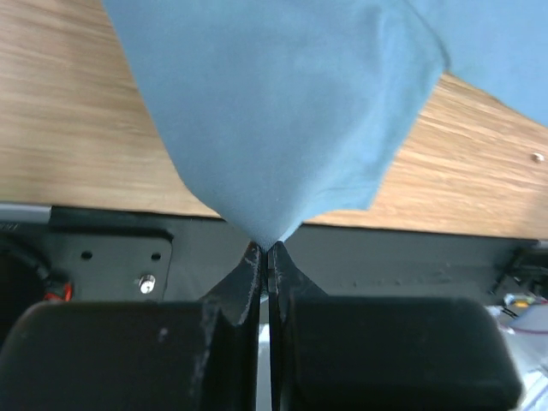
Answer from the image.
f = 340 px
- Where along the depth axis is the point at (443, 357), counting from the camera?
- 3.1 cm
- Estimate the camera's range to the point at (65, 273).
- 20.7 cm
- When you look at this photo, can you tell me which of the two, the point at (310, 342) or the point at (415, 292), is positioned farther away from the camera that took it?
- the point at (415, 292)
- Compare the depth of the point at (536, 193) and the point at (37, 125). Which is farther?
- the point at (536, 193)
